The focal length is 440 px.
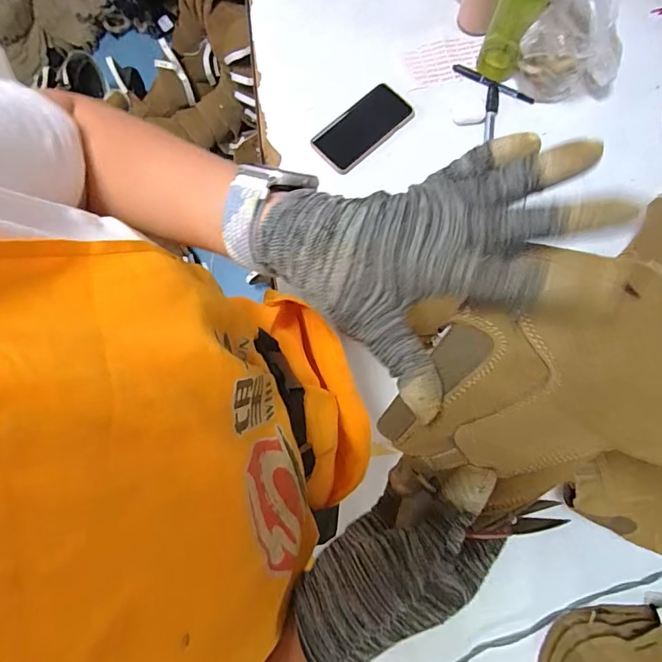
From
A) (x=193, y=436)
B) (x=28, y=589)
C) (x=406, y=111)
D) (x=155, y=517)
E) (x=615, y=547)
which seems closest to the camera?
(x=28, y=589)

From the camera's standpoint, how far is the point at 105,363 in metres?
0.202

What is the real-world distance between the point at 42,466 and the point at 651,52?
1021mm

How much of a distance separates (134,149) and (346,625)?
0.312 metres

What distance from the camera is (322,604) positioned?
0.258 metres

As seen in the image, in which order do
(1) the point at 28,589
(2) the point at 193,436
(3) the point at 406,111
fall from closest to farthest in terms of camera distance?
(1) the point at 28,589 < (2) the point at 193,436 < (3) the point at 406,111

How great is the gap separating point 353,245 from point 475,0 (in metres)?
0.717

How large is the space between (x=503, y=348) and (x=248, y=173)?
0.174m

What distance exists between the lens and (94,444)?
19.2cm

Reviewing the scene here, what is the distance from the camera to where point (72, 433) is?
7.27 inches

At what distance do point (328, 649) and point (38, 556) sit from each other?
15.8cm

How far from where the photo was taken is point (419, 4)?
748 millimetres

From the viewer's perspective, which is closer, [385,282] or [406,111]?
[385,282]

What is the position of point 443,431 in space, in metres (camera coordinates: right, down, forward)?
(0.063, 0.055, 0.248)

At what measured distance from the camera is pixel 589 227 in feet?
0.655

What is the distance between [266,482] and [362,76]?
68.4cm

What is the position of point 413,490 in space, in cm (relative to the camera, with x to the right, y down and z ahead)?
(5.4, 10.1, 28.9)

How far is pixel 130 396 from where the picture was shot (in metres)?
0.210

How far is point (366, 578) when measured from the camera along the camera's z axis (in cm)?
25.0

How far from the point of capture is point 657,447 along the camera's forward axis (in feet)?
0.734

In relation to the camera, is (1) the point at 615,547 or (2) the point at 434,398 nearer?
(2) the point at 434,398

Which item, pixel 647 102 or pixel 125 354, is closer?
pixel 125 354

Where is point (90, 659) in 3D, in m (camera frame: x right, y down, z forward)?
(-0.086, 0.118, 0.172)
